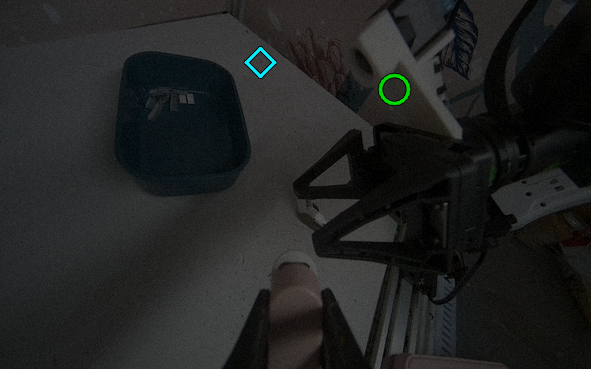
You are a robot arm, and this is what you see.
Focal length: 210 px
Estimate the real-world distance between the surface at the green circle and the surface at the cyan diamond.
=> 51.8 cm
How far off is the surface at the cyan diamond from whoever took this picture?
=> 56.9 cm
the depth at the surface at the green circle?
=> 13.9 cm
